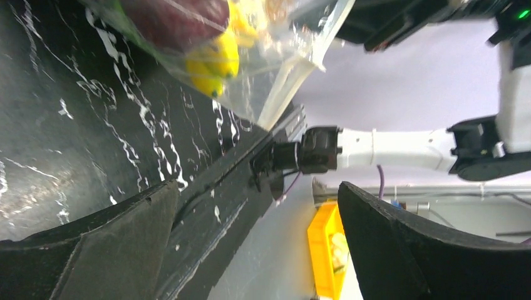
Looking at the image, how far left or right of the fingertips is the yellow banana at 207,82? Round it.
2 in to the left.

Robot, is the dark red apple at 178,24 under 2 in from your finger tips?
No.

How far forward along the tool axis does the yellow banana at 207,82 sit relative to the gripper's fingertips? Round it.
5 in.

